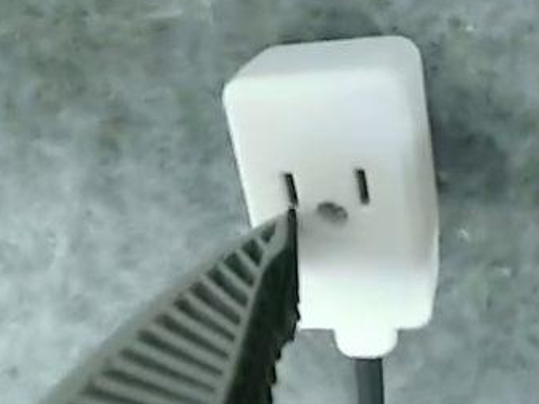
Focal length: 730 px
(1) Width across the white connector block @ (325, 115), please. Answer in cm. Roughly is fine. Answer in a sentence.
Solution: Measured across, the white connector block @ (325, 115) comes to 3 centimetres.
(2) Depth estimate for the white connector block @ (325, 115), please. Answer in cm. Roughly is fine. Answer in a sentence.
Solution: The white connector block @ (325, 115) is at a depth of 12 centimetres.
